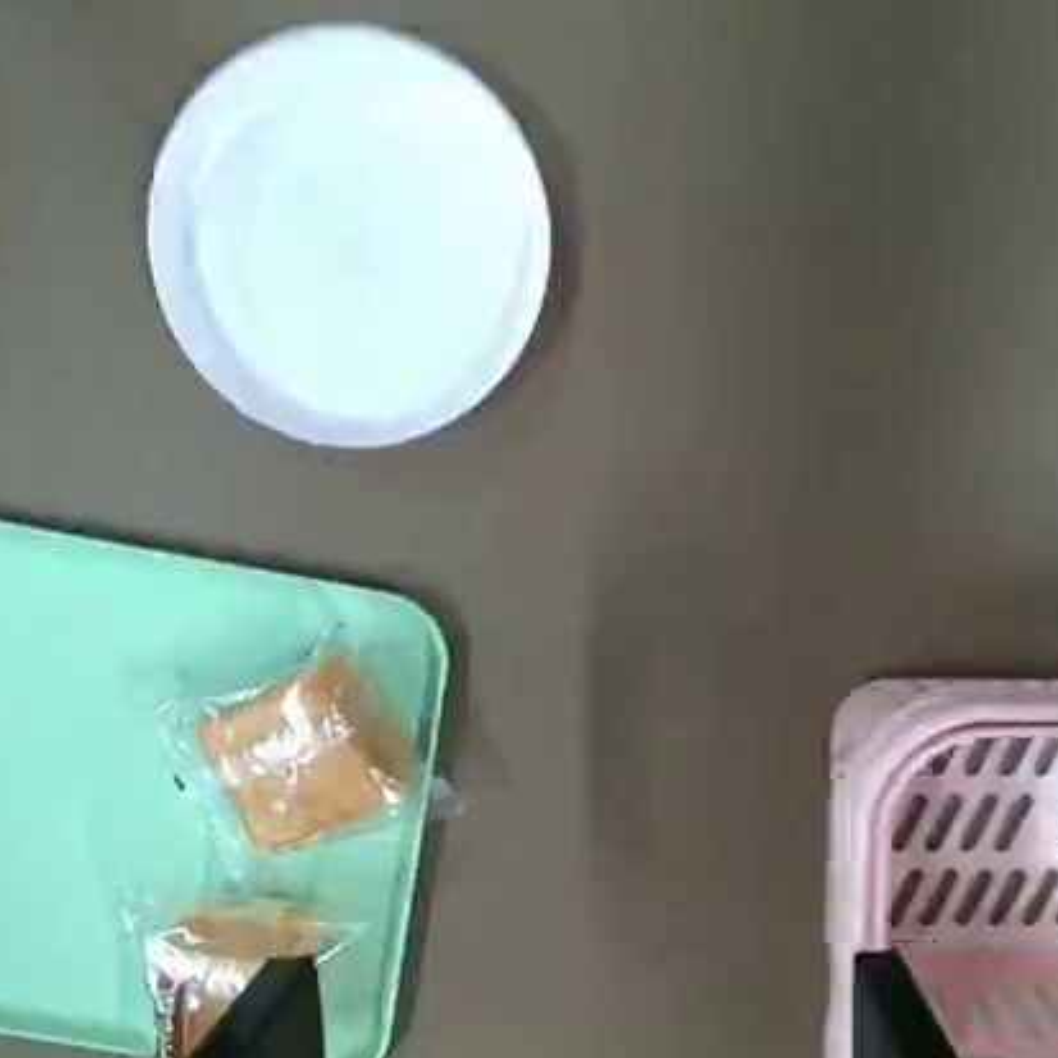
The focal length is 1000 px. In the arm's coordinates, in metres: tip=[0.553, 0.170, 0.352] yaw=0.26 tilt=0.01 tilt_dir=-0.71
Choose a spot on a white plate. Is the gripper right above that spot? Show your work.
White plate: pixel (347, 229)
Spot straight below the gripper: (629, 641)
Error right in the picture ≈ -0.130 m
Error up in the picture ≈ 0.198 m
Picture right, in the arm's axes = (cos(yaw), sin(yaw)) = (cos(0.26), sin(0.26)) = (0.966, 0.257)
Picture up, in the arm's axes = (-sin(yaw), cos(yaw)) = (-0.257, 0.966)
Move = error right × picture right + error up × picture up = -0.130 × (0.966, 0.257) + 0.198 × (-0.257, 0.966) = (-0.176, 0.158) m
New position = tip + move = (0.553, 0.170) + (-0.176, 0.158) = (0.377, 0.328) m
Distance to move = √((-0.176)² + 0.158²) = 0.237 m
Lined up (within 0.02 m)? 0.237 ≥ 0.02, so no
